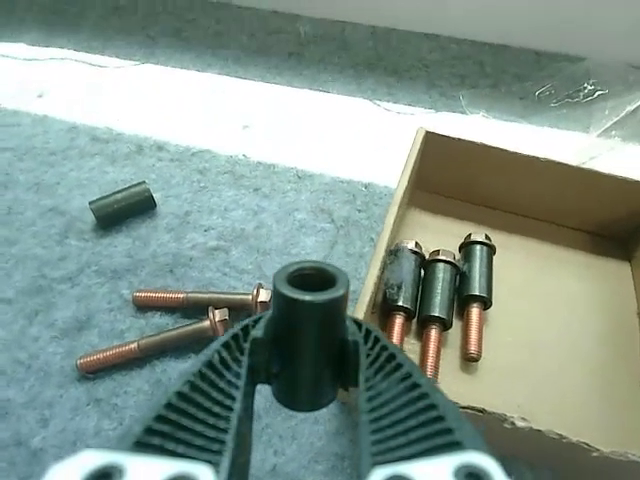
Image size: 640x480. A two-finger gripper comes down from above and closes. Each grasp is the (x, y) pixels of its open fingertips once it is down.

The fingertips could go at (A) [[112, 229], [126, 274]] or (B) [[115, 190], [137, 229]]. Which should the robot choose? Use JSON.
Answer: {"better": "B", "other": "misses"}

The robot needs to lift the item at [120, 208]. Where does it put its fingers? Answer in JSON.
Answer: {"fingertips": [[57, 228], [191, 194]]}

